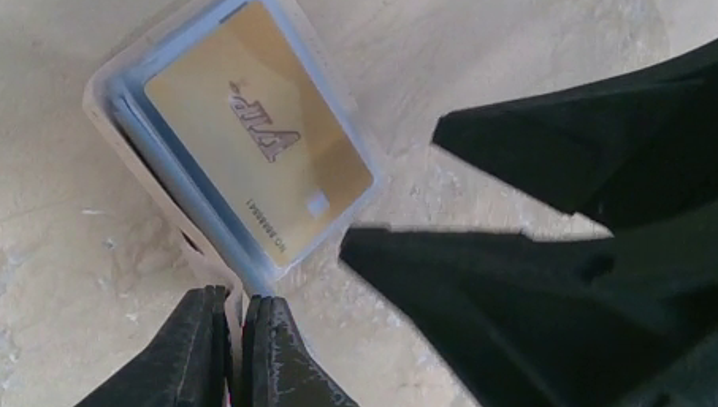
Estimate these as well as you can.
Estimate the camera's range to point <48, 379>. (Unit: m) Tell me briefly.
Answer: Roughly 0.221 m.
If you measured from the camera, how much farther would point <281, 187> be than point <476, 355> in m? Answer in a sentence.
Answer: Depth difference is 0.061 m.
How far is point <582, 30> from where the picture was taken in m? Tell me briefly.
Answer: Close to 0.387 m.
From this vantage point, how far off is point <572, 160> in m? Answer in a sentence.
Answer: That's 0.232 m.
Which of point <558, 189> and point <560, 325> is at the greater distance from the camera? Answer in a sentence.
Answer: It would be point <558, 189>.
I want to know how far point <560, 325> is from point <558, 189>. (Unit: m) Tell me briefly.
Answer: Close to 0.081 m.
